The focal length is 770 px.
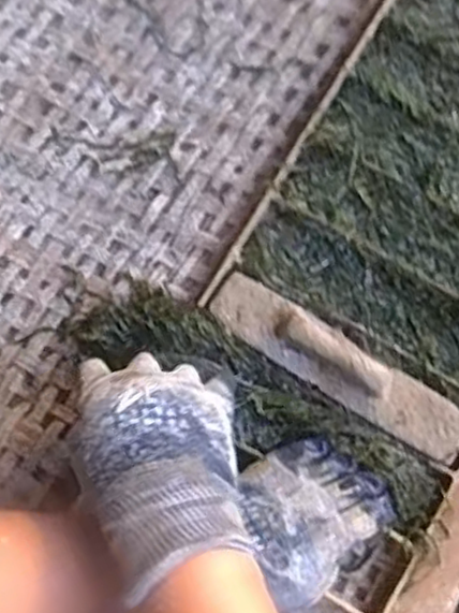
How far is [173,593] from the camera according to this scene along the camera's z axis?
1.146ft

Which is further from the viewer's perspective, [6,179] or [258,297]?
[6,179]

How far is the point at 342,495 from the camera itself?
51.4 centimetres

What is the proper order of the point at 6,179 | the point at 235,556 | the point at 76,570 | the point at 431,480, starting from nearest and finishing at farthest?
the point at 235,556, the point at 76,570, the point at 431,480, the point at 6,179

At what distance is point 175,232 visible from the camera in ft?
2.067

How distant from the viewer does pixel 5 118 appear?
27.16 inches

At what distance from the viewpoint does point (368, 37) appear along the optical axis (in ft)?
2.149

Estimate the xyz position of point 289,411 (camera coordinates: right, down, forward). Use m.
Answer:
(0.043, 0.075, 0.544)

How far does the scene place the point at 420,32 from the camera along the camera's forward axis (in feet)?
2.152

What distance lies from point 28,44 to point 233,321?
0.327 meters

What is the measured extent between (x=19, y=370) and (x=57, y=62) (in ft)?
0.910

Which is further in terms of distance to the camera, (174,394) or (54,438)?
(54,438)

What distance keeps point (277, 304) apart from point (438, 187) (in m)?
0.162

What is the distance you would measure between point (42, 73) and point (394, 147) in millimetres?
311

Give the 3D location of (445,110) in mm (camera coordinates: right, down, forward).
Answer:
(173, -155, 631)

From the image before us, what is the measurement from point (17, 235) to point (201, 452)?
32.1 cm

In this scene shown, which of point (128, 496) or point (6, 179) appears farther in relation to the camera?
point (6, 179)

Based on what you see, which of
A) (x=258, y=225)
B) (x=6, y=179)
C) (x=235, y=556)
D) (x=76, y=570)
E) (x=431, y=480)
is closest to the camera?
(x=235, y=556)

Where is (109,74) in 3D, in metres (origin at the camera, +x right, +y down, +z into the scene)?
(-0.102, -0.197, 0.700)

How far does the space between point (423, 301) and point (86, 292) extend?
0.262m

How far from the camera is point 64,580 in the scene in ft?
1.305

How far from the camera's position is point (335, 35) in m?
0.683

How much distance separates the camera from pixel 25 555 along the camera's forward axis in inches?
15.42
